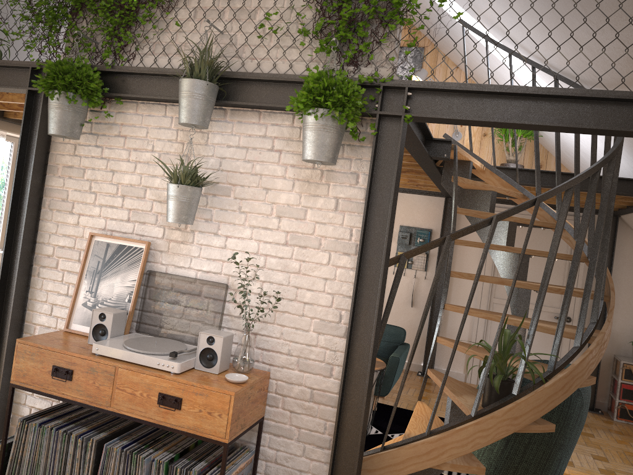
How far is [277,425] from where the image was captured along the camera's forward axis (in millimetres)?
2882

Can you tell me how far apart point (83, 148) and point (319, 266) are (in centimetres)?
166

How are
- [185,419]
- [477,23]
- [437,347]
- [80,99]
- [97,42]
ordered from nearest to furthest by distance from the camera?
1. [185,419]
2. [80,99]
3. [97,42]
4. [477,23]
5. [437,347]

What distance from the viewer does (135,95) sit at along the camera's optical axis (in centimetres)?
315

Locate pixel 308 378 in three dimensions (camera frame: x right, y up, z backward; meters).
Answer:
(-0.04, -0.86, -2.85)

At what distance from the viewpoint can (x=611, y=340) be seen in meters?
6.65

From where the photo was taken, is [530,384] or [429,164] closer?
[530,384]

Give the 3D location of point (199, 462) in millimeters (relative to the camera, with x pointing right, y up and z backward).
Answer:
(-557, -1183, -2606)

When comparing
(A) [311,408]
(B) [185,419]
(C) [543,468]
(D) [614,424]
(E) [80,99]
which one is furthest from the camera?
(D) [614,424]

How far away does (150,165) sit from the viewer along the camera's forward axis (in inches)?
126

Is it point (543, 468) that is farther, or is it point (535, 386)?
point (543, 468)

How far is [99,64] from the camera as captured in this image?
3335mm

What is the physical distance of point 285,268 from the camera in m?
2.92

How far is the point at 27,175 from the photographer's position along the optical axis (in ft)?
11.2

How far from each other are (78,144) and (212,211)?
1015mm

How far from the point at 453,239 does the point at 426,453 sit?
1.09 m

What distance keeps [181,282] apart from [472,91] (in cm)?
185

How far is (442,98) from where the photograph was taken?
2685mm

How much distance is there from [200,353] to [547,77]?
3801mm

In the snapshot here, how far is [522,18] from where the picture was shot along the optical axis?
4193 mm

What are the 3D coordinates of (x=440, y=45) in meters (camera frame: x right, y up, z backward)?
(1.63, 2.22, -7.21)

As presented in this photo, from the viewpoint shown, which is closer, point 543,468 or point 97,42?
point 97,42

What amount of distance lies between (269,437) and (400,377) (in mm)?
4298
